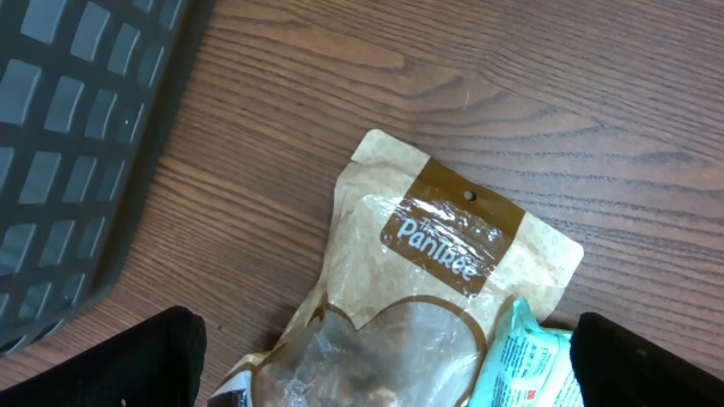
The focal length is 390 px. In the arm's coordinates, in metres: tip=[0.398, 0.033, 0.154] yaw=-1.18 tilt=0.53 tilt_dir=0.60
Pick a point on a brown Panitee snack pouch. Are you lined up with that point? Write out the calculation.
Brown Panitee snack pouch: at (439, 251)
Where the gripper would land: (409, 262)
Error right in the picture ≈ 0.018 m
Error up in the picture ≈ 0.007 m
Picture right, in the arm's axes = (cos(yaw), sin(yaw)) = (cos(-1.18), sin(-1.18)) = (0.381, -0.925)
Picture up, in the arm's axes = (-sin(yaw), cos(yaw)) = (0.925, 0.381)
Move = error right * picture right + error up * picture up = 0.018 * (0.381, -0.925) + 0.007 * (0.925, 0.381) = (0.013, -0.014) m
Target = tip + move = (0.398, 0.033) + (0.013, -0.014) = (0.411, 0.019) m
Length of the move = sqrt(0.013^2 + (-0.014)^2) = 0.019 m
Lined up (within 0.02 m)? 0.019 < 0.02, so yes
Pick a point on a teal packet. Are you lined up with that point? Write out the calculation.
Teal packet: at (528, 378)
Where the gripper would land: (409, 262)
Error right in the picture ≈ 0.066 m
Error up in the picture ≈ -0.061 m
Picture right, in the arm's axes = (cos(yaw), sin(yaw)) = (cos(-1.18), sin(-1.18)) = (0.381, -0.925)
Picture up, in the arm's axes = (-sin(yaw), cos(yaw)) = (0.925, 0.381)
Move = error right * picture right + error up * picture up = 0.066 * (0.381, -0.925) + (-0.061) * (0.925, 0.381) = (-0.031, -0.084) m
Target = tip + move = (0.398, 0.033) + (-0.031, -0.084) = (0.367, -0.051) m
Length of the move = sqrt((-0.031)^2 + (-0.084)^2) = 0.090 m
Lined up (within 0.02 m)? 0.090 >= 0.02, so no
